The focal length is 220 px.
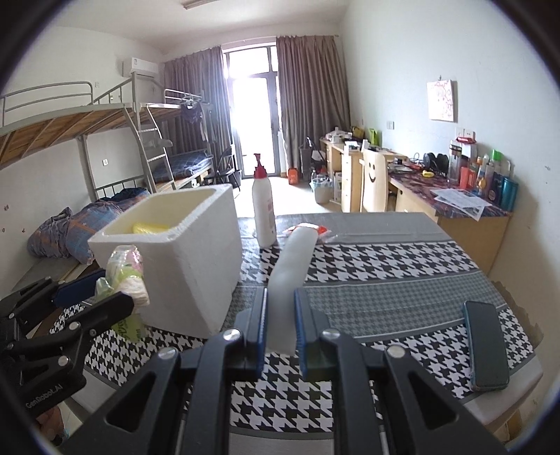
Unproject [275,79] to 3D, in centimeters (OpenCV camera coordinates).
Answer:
(-8.1, -282.8, 306.8)

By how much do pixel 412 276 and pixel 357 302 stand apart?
0.428 ft

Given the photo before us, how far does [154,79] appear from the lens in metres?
2.585

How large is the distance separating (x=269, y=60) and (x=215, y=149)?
6.458ft

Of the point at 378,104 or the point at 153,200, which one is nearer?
the point at 153,200

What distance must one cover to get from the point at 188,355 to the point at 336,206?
2596 mm

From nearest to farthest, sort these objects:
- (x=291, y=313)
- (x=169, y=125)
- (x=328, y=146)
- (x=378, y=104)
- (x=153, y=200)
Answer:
(x=291, y=313) < (x=153, y=200) < (x=378, y=104) < (x=328, y=146) < (x=169, y=125)

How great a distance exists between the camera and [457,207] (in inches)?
23.16

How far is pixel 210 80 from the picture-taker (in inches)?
114.88

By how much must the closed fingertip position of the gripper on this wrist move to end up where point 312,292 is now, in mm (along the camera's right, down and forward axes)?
(50, 50, 204)

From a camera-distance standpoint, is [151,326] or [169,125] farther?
[169,125]

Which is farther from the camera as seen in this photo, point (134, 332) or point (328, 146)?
point (328, 146)

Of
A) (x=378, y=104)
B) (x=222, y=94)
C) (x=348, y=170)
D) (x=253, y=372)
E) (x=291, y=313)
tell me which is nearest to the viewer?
(x=253, y=372)

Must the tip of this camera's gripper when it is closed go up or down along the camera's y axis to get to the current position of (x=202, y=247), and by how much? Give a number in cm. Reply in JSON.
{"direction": "up", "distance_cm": 2.6}

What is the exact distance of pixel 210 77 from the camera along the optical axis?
2888mm

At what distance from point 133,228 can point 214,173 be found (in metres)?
3.115

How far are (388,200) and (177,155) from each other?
3.692m

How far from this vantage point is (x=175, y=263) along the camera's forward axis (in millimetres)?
192

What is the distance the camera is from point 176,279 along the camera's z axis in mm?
203

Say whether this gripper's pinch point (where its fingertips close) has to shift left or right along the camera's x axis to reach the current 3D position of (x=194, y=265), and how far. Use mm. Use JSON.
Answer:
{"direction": "left", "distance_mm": 93}

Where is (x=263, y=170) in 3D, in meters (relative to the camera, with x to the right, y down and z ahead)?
(-0.034, -0.133, 0.402)

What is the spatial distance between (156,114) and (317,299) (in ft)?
10.223

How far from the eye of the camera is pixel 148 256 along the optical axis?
0.629 ft

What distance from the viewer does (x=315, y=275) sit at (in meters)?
0.372

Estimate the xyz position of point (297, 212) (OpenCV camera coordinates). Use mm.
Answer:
(199, -299, 2476)

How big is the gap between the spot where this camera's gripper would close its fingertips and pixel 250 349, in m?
0.059

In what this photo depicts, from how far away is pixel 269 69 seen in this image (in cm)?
296.5
